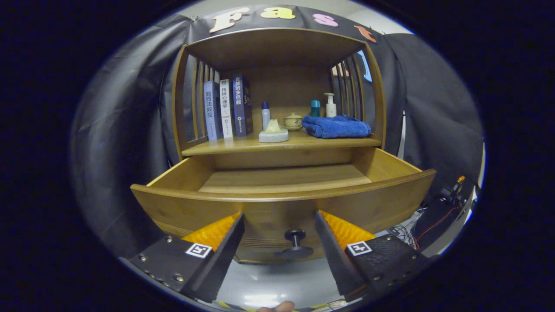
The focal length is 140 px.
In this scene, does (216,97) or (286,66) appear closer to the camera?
(216,97)

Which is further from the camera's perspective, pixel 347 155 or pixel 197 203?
pixel 347 155

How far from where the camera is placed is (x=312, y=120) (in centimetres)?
41.1

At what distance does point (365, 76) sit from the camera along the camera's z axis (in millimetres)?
584

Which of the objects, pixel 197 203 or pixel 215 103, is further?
pixel 215 103

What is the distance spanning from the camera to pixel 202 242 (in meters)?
0.077

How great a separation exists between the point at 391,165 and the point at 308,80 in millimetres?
552

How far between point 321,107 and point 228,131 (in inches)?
17.09

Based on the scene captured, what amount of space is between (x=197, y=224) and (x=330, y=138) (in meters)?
0.362

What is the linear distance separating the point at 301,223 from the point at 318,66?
739 millimetres

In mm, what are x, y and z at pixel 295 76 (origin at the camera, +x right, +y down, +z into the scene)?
(64, -458, 547)

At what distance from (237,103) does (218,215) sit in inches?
16.87

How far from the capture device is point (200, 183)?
35.9 centimetres

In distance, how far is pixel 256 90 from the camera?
56.2 cm

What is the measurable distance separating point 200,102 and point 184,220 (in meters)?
0.425

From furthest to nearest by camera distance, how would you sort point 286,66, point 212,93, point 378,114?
point 286,66
point 212,93
point 378,114

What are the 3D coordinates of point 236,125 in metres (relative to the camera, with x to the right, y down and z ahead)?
(-0.158, -0.145, 0.465)

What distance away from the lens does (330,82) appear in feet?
1.824

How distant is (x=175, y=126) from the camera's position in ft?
0.904

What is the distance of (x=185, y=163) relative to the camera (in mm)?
290

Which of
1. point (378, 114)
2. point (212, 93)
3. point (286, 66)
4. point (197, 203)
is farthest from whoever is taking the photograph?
point (286, 66)

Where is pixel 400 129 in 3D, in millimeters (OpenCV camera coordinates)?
(910, -282, 766)

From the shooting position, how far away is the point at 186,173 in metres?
0.294
